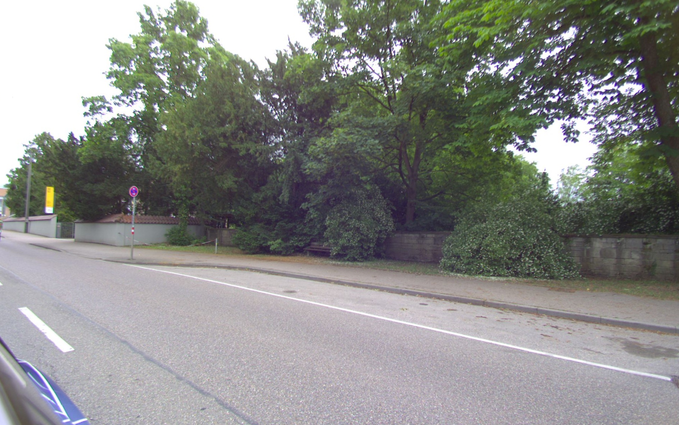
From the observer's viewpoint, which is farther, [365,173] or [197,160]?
[197,160]

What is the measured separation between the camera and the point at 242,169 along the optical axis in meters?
18.5

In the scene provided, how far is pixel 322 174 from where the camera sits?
1283 centimetres

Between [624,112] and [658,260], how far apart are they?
238 inches

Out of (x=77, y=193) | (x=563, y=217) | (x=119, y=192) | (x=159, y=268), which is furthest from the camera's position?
(x=77, y=193)

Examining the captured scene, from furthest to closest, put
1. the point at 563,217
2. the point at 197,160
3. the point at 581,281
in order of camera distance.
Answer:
the point at 197,160, the point at 563,217, the point at 581,281

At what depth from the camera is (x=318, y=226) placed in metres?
17.0

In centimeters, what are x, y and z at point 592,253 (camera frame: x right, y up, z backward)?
(816, -127, -1165)

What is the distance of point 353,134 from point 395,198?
21.9 ft

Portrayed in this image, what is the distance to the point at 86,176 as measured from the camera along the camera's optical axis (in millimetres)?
23590

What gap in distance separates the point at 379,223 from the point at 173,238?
1560 centimetres

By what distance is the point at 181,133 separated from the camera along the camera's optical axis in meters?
15.6

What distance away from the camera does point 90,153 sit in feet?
75.0

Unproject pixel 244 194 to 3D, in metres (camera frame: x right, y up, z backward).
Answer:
(-4.87, 0.88, -18.30)

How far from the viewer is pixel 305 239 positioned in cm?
1743

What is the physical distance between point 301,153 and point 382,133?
187 inches

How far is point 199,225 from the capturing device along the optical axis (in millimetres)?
26801

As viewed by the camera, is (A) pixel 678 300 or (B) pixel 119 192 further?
(B) pixel 119 192

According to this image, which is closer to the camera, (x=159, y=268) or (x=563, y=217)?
(x=563, y=217)

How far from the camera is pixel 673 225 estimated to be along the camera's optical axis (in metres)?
11.0

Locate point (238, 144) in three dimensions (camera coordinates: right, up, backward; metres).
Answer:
(-4.64, 3.03, -16.34)

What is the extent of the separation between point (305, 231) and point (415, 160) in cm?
615

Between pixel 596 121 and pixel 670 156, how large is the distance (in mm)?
5569
